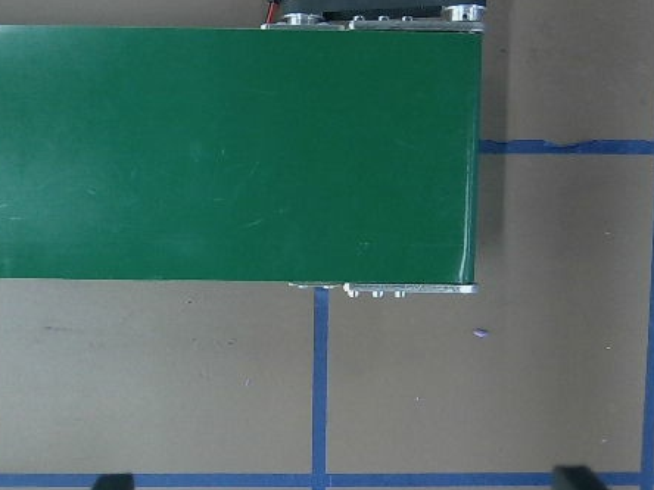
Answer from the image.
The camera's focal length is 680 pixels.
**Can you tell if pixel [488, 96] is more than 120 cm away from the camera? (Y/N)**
N.

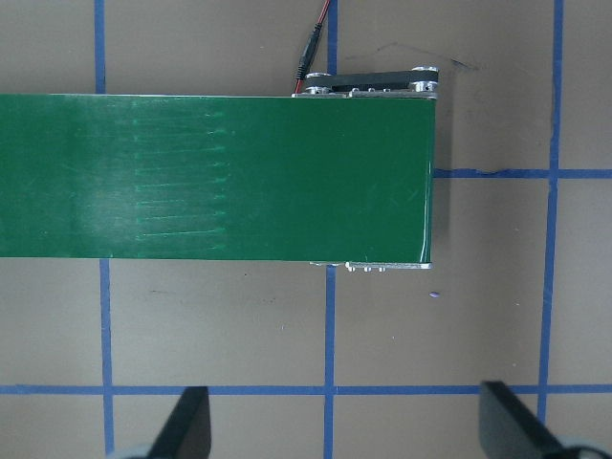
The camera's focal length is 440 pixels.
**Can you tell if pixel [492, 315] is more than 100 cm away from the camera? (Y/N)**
N.

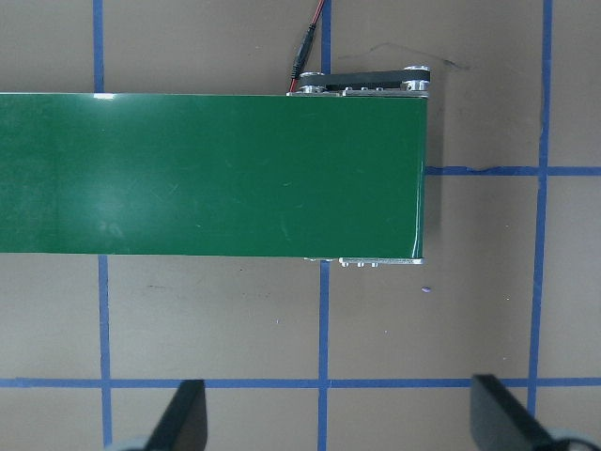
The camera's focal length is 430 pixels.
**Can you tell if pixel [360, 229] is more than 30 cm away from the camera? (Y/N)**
Y.

